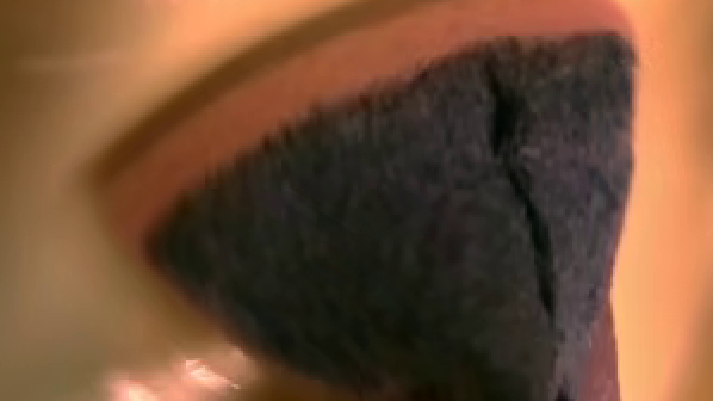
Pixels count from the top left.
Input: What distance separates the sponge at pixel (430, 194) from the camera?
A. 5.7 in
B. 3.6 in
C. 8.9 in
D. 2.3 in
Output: B. 3.6 in
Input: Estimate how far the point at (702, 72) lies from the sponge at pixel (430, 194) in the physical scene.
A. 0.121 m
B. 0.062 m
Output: B. 0.062 m
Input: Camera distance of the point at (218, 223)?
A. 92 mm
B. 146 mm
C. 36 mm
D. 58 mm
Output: A. 92 mm
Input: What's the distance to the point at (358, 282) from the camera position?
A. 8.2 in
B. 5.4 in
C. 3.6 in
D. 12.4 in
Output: C. 3.6 in
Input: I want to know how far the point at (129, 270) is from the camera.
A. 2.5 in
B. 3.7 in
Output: B. 3.7 in
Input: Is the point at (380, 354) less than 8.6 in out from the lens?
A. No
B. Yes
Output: B. Yes
